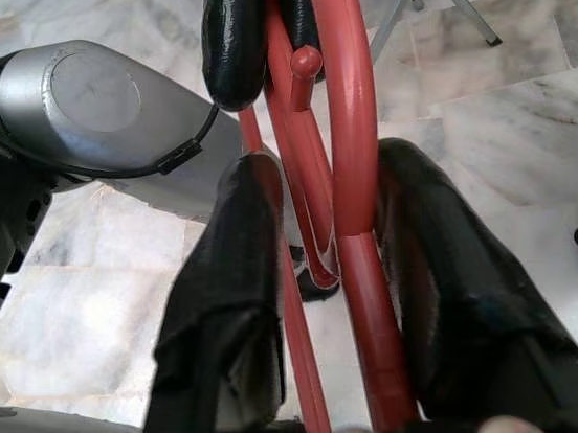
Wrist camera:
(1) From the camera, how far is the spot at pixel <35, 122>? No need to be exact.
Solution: 0.23 m.
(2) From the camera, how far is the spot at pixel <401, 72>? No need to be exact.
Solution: 1.12 m.
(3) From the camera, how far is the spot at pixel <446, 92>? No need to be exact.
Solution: 1.04 m.
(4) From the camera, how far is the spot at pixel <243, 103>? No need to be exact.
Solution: 0.12 m.
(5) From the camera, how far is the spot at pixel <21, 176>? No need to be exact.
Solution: 0.25 m.
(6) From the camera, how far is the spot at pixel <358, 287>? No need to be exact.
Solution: 0.07 m.
